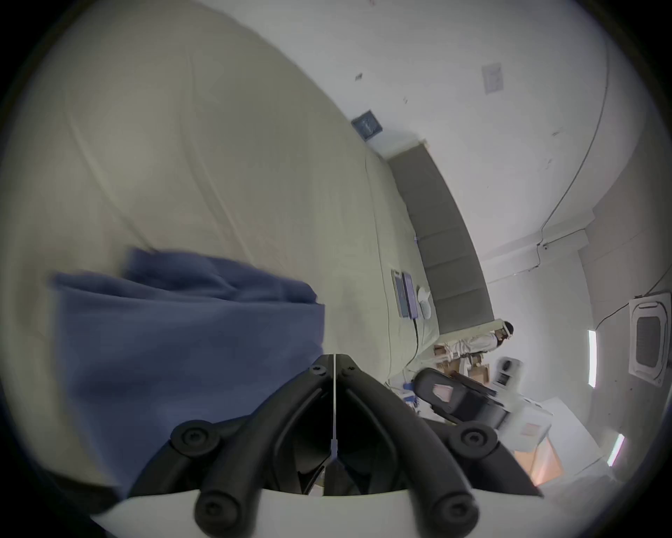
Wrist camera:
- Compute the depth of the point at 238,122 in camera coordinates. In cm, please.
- Roughly 26 cm.
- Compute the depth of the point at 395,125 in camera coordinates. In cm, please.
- Roughly 99 cm.
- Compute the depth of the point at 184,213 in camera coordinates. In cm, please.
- Roughly 16 cm.
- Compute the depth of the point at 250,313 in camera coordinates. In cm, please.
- Roughly 19 cm.
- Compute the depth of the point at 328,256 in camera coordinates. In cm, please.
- Roughly 36 cm.
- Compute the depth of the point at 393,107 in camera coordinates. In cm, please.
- Roughly 87 cm.
